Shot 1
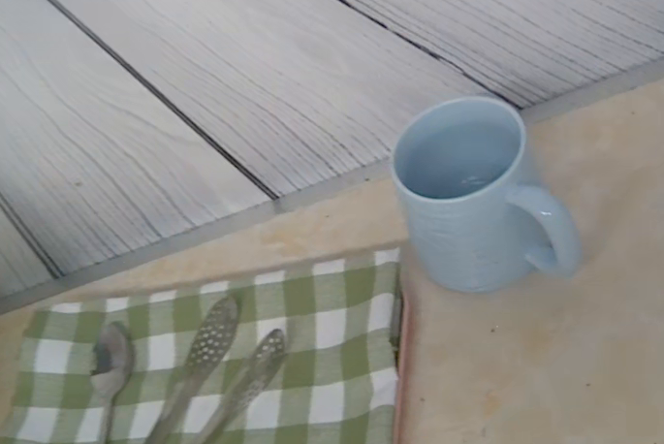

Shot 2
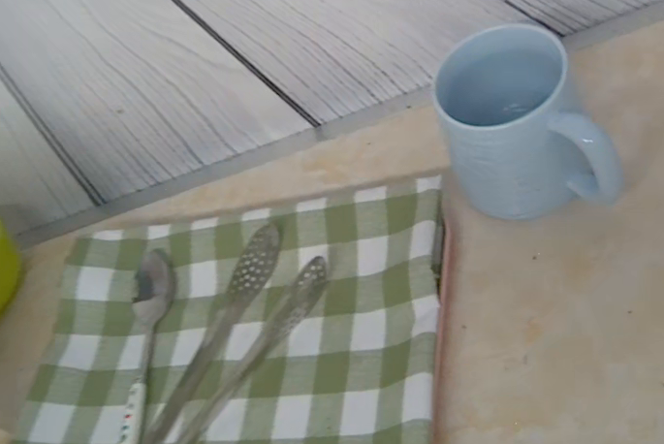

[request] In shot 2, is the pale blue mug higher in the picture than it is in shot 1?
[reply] Yes.
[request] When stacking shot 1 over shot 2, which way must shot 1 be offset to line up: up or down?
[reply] Up.
